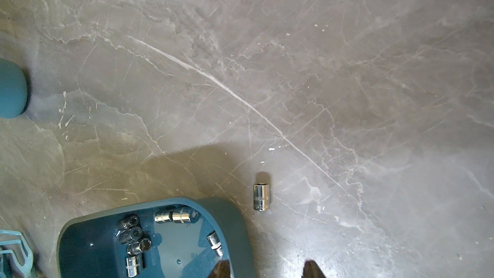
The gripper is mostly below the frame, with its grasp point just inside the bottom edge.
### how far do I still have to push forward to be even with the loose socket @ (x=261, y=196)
Roughly 11.1 centimeters.

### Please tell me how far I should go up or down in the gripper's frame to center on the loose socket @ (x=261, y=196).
Down by 3.6 centimeters.

